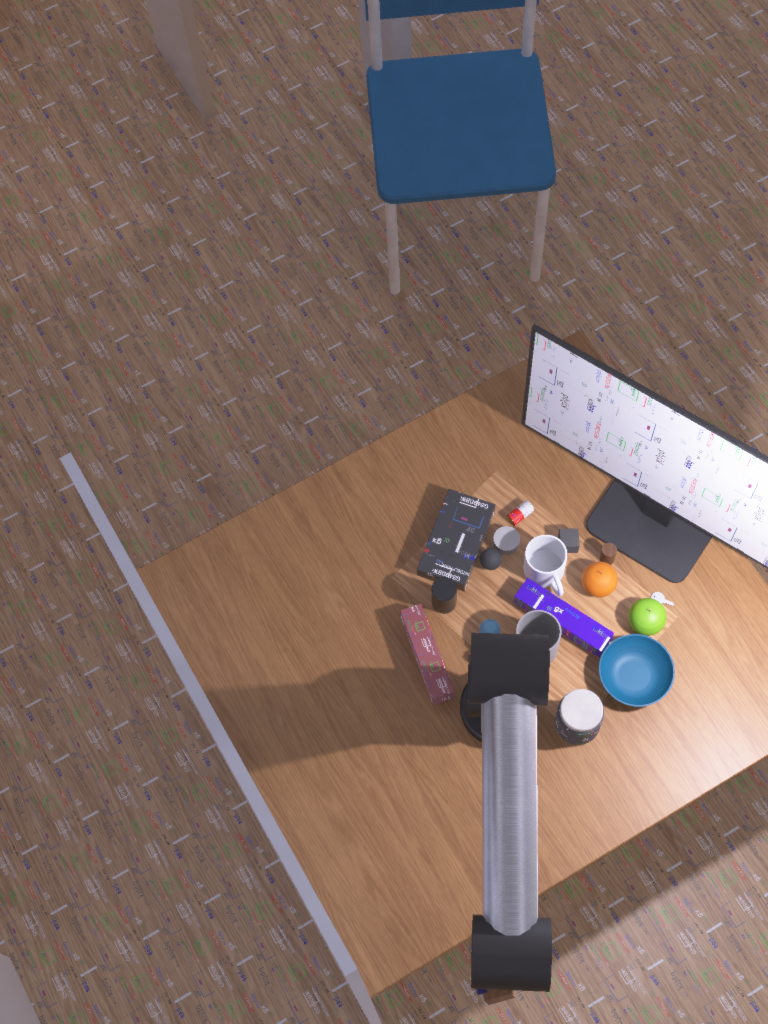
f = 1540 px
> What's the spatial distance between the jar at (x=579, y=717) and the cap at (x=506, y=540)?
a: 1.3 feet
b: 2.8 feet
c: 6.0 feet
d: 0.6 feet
a
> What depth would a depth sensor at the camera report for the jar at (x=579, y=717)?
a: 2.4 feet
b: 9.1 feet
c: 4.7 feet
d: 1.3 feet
b
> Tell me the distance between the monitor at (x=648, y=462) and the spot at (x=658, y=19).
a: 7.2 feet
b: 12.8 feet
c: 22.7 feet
a
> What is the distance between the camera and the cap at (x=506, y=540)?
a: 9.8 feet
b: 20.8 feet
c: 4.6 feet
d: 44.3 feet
a
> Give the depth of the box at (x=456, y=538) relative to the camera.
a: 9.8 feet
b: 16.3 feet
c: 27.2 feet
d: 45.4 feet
a
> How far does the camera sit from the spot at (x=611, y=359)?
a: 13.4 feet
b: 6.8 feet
a
